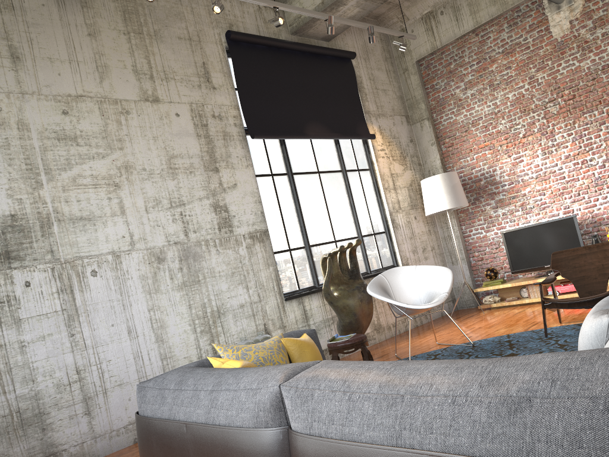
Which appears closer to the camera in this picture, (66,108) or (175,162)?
(66,108)

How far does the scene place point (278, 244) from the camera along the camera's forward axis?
6.91 meters

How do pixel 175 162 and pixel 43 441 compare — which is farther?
pixel 175 162

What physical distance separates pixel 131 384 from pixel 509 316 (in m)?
4.93

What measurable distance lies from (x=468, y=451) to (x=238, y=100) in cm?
627

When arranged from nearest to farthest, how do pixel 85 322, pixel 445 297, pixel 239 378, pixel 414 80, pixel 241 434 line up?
1. pixel 241 434
2. pixel 239 378
3. pixel 85 322
4. pixel 445 297
5. pixel 414 80

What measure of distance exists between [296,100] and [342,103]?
3.17 feet

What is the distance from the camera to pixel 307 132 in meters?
7.48

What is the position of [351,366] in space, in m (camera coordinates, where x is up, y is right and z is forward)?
(-0.43, 0.17, 1.86)

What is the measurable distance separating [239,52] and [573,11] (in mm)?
4662

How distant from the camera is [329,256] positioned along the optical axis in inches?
255

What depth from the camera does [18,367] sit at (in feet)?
15.0

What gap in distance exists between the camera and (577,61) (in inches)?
291

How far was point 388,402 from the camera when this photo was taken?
1577 mm

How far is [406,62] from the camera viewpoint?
926 cm

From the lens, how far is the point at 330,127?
7.86 meters

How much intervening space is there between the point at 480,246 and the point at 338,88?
348 cm

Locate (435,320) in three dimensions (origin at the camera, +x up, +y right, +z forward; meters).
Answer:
(-1.21, 2.12, 8.52)

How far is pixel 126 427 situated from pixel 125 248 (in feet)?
5.77

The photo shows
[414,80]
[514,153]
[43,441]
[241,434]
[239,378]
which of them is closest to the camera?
[241,434]

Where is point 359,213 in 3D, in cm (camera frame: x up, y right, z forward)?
(49, 85, 810)

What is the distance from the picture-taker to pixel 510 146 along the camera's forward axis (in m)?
8.21

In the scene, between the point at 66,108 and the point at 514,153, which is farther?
the point at 514,153
